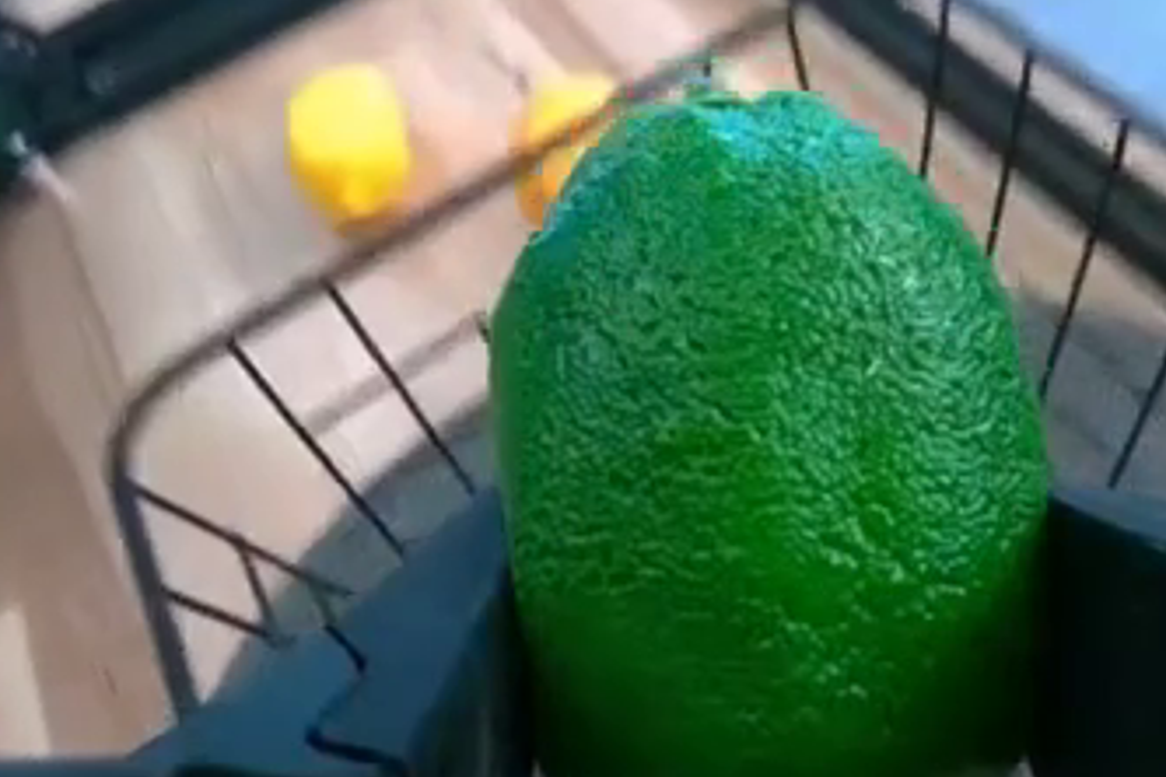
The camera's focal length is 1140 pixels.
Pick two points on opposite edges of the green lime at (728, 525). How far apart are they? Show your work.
Physical size ~ 4.2 cm
Edge pixels: (513, 554), (1047, 484)
Size in the image = sqrt((1047 - 513)**2 + (554 - 484)**2) = 539 px
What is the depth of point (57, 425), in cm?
42.2
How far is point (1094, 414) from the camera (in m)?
0.34
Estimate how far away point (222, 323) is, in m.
0.44
